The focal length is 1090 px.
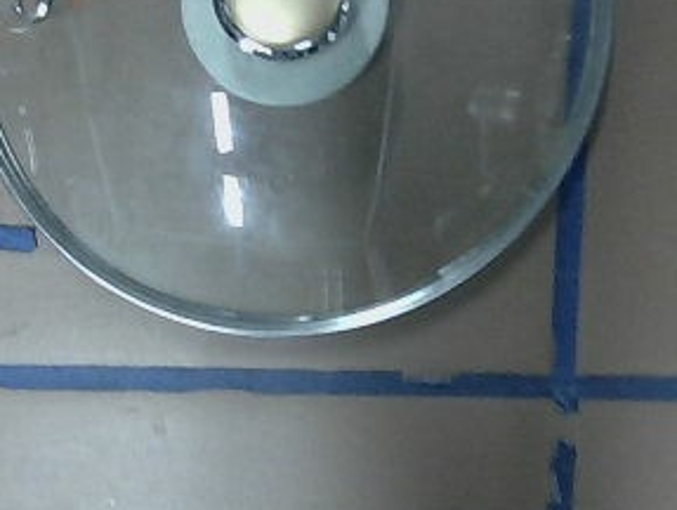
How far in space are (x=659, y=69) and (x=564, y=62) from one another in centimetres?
3.5

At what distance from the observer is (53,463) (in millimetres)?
421

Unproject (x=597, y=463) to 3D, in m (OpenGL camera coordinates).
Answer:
(0.101, -0.082, -0.429)

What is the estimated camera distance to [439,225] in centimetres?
41.9

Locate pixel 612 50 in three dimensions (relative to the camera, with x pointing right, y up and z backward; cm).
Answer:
(10.1, 7.5, -41.6)

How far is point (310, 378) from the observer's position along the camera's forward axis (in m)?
0.422

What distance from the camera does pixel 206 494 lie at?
42.4cm

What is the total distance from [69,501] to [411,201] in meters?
0.178

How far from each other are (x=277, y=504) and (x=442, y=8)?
199 mm

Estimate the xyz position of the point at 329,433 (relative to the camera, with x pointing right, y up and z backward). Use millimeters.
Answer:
(-4, -70, -424)

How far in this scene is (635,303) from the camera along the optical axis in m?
0.424

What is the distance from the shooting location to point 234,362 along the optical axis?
1.381 ft

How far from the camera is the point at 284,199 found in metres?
0.416

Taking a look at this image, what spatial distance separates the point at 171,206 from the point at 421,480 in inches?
5.69

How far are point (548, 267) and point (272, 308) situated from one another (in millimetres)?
106

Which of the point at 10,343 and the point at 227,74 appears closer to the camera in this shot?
the point at 227,74

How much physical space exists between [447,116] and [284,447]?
0.141 m

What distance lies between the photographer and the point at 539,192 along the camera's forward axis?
1.353 ft

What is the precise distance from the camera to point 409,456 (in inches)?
16.77

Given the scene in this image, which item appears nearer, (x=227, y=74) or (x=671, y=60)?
(x=227, y=74)
